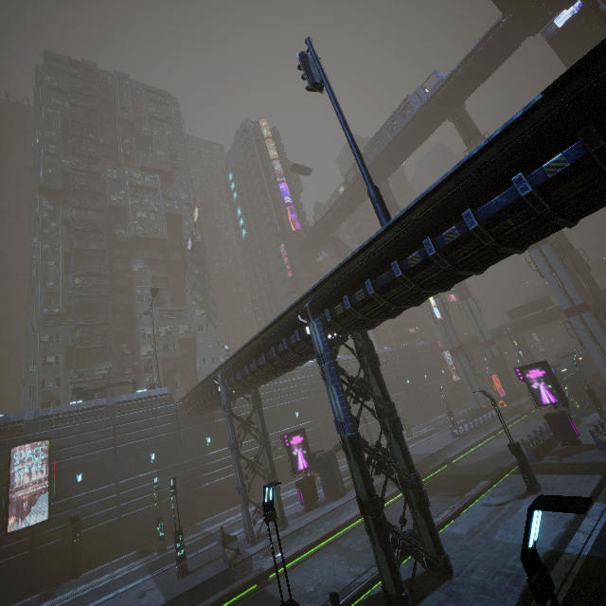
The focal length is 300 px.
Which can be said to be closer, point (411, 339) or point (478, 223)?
point (478, 223)

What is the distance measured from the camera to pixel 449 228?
8844mm

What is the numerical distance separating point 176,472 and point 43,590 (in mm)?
11673

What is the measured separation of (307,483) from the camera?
25.0 m

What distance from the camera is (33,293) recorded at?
4588 centimetres

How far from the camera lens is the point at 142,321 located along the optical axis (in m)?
49.3

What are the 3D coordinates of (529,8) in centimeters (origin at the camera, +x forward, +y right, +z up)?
(3341, 2500, 3252)

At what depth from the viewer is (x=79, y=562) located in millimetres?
24891

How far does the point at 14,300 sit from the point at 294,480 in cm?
7435

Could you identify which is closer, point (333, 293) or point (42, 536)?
point (333, 293)

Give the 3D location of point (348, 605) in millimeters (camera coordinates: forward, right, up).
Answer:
(13148, 1993, -13128)

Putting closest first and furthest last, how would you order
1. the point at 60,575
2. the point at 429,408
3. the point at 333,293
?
the point at 333,293
the point at 60,575
the point at 429,408

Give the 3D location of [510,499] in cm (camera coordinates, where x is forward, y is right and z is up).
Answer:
(1664, 1141, -1079)

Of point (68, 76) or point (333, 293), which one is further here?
point (68, 76)

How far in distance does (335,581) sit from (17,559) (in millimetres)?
25661

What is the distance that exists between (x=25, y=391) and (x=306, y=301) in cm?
4724

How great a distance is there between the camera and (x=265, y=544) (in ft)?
66.0

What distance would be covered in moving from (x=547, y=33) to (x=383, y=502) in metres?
54.5

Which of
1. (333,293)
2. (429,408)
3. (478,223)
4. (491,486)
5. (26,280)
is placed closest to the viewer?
(478,223)

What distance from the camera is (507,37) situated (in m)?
35.8

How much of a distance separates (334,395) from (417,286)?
590 centimetres

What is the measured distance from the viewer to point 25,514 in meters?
24.7

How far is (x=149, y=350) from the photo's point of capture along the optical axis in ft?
157
